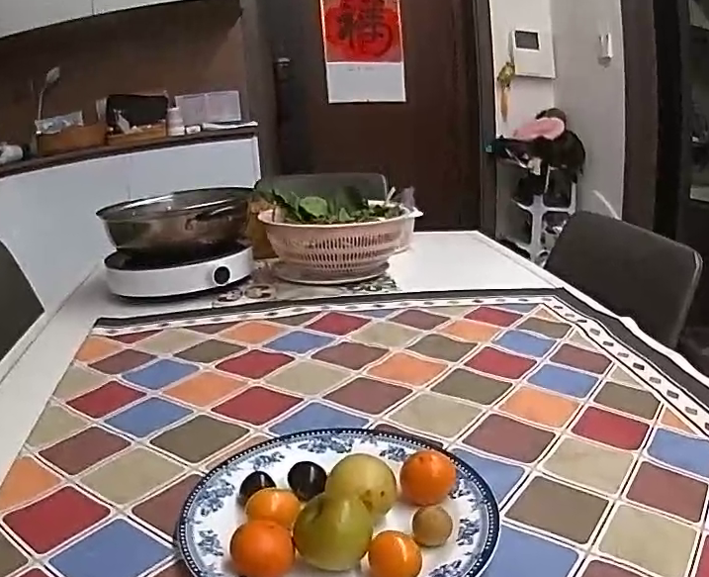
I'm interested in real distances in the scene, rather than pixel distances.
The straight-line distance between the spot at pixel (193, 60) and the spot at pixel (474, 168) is one hundred twenty-five centimetres.
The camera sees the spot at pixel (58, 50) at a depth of two hundred three centimetres.
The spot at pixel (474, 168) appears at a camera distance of two hundred sixty-four centimetres.
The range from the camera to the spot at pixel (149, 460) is forty-seven centimetres.
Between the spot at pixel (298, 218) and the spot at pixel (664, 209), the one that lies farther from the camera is the spot at pixel (664, 209).
